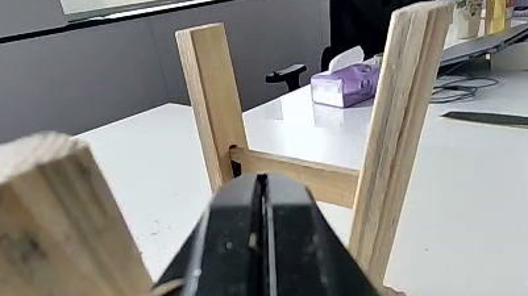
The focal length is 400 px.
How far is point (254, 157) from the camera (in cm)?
28.5
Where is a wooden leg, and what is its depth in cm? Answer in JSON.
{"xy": [420, 25], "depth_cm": 19.2}
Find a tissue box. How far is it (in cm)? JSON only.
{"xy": [346, 86], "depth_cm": 78.5}
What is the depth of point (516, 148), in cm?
52.9
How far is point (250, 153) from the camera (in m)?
0.287
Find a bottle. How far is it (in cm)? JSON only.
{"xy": [499, 0], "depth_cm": 108.1}
